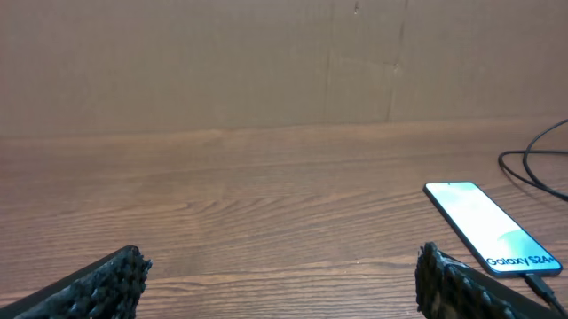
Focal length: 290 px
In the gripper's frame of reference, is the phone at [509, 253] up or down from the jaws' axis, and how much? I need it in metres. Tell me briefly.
Move 0.153 m down.

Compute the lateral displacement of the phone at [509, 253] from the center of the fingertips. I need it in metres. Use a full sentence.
The sideways correction needed to align the end effector with the phone at [509, 253] is 0.242 m to the right.

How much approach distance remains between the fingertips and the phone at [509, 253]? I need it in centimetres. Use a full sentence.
In the gripper's forward direction, the gap from the tips to the phone at [509, 253] measures 16.0 cm.

